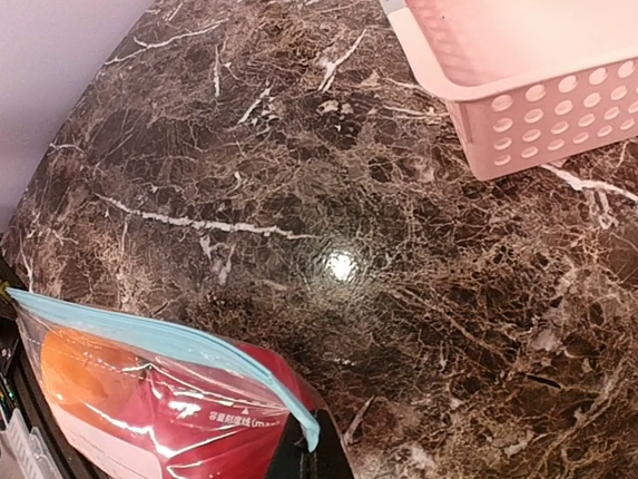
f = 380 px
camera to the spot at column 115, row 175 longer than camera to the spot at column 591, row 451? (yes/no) Yes.
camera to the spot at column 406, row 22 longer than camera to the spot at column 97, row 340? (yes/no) Yes.
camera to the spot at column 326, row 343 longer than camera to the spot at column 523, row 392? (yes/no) Yes.
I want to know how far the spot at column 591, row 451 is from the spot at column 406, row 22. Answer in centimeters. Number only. 20.8
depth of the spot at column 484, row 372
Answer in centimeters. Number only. 16.0
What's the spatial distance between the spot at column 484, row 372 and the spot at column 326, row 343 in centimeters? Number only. 8.3
